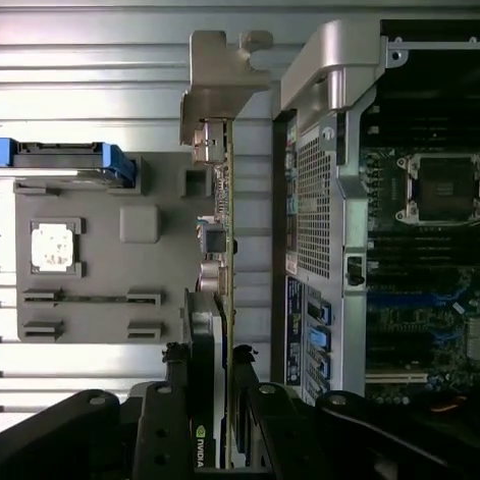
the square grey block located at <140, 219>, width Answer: 28 mm
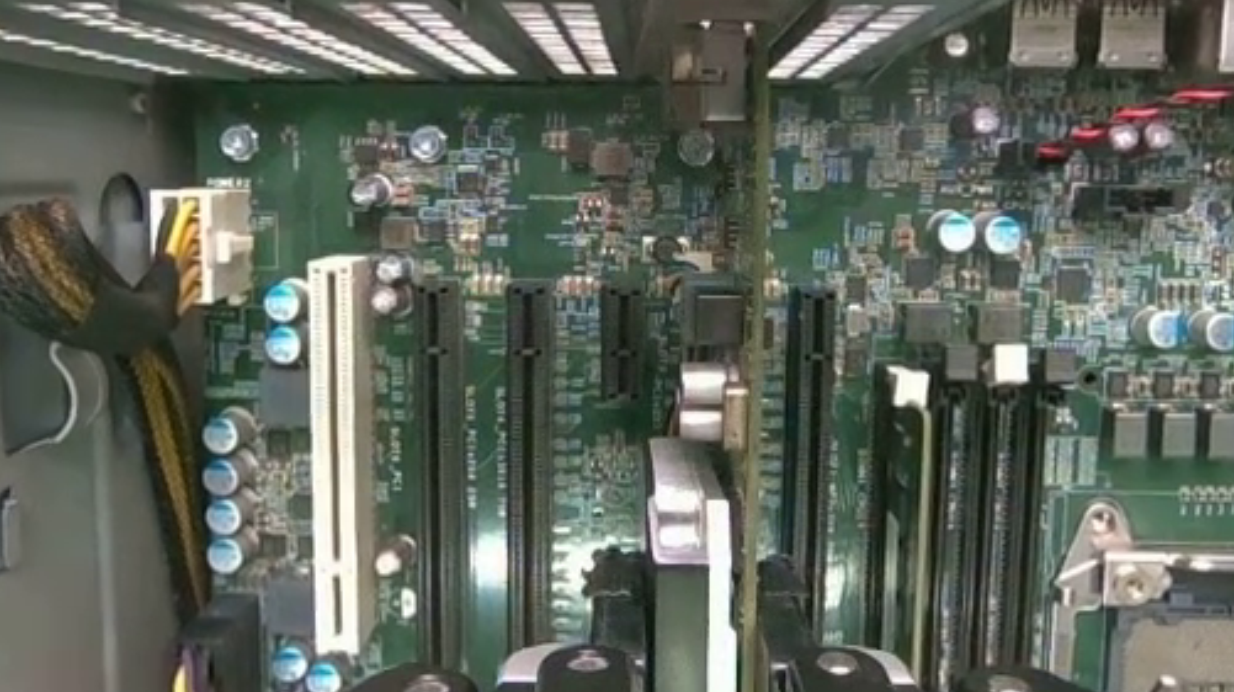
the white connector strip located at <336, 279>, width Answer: 13 mm
